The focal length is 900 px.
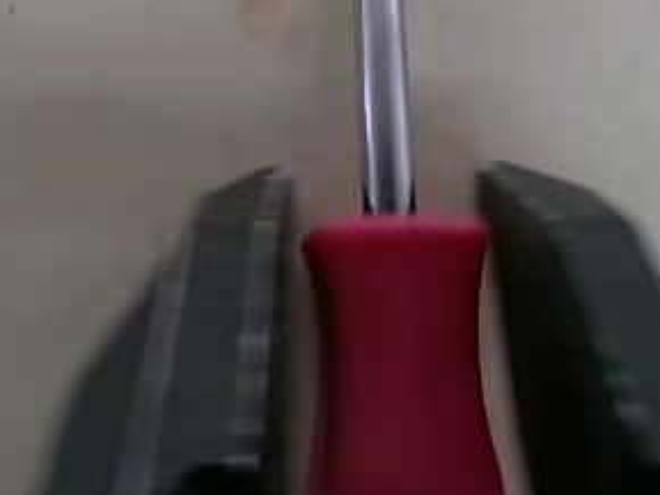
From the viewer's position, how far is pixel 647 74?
0.11 metres

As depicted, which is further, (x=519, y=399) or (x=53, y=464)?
(x=519, y=399)

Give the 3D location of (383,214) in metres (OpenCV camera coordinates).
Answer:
(0.006, -0.004, 0.097)

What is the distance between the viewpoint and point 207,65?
0.350ft

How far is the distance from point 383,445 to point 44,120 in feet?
0.18

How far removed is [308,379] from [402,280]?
0.02 m

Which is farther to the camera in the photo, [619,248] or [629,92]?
[629,92]

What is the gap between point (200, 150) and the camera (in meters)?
0.11

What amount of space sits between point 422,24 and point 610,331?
0.05 meters

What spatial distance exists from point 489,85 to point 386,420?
0.138 feet

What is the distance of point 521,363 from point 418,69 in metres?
0.04

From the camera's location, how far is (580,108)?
0.11 m

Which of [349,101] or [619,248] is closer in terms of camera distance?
[619,248]

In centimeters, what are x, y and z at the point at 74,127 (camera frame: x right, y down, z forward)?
(-3.1, -1.5, 10.6)

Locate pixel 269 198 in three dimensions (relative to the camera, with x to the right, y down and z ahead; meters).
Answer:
(-0.006, -0.005, 0.089)

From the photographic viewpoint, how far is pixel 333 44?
0.351 ft

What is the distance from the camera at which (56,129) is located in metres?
0.11

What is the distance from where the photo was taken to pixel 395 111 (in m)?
0.10

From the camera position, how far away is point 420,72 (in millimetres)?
106

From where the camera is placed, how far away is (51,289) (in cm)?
10.3

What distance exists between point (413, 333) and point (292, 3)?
0.145 feet
